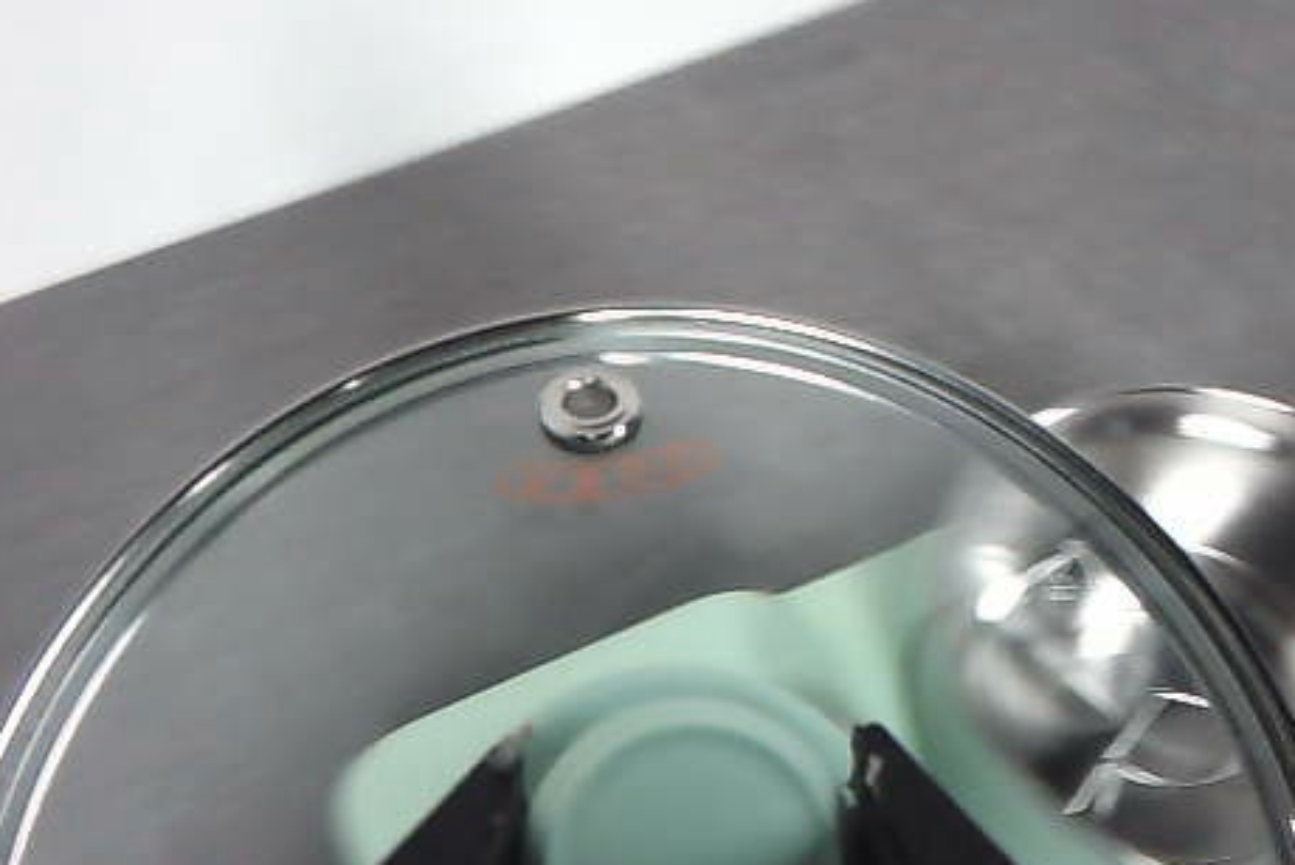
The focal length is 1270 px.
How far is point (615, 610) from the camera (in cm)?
17.8
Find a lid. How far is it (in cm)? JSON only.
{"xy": [519, 514], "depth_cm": 17.1}
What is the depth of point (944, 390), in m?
0.17
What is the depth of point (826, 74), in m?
0.67
